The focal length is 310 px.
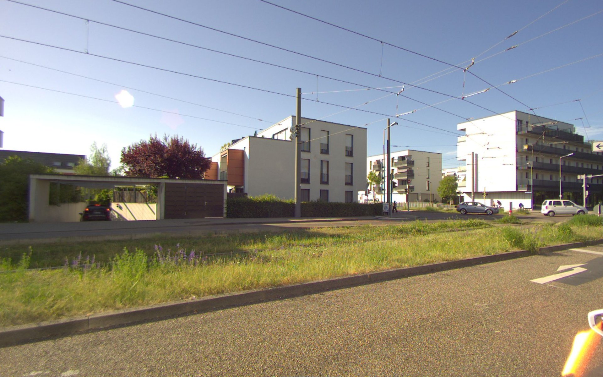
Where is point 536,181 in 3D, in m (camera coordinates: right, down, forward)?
(42.53, -1.72, 56.48)

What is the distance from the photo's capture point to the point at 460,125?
61.5m

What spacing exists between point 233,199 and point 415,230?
13.2 m

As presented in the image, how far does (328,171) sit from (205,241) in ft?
74.3

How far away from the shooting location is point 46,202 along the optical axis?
63.4 ft

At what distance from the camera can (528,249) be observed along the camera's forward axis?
323 inches

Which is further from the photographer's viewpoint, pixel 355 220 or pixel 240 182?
pixel 240 182

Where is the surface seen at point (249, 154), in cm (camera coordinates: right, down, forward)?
(-474, -306, 2687)

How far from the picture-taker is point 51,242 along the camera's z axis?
9086 millimetres

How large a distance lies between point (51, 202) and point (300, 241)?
19853 millimetres

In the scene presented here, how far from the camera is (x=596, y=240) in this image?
1051cm

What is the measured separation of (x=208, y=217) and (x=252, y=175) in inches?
305

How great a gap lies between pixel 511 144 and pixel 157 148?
55091mm

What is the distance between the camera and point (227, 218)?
64.8 feet

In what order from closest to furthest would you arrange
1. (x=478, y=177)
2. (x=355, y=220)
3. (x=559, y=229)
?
(x=559, y=229), (x=355, y=220), (x=478, y=177)

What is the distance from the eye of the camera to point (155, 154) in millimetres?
26179

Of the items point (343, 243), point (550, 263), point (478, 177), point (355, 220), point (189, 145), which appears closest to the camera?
point (550, 263)

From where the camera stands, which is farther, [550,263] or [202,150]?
[202,150]

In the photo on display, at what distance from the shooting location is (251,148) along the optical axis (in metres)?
27.0

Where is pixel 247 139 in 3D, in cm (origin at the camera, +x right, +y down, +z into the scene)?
(-485, -432, 2684)

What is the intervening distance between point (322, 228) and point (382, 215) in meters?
14.1

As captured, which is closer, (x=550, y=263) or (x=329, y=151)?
(x=550, y=263)

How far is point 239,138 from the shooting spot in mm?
28792
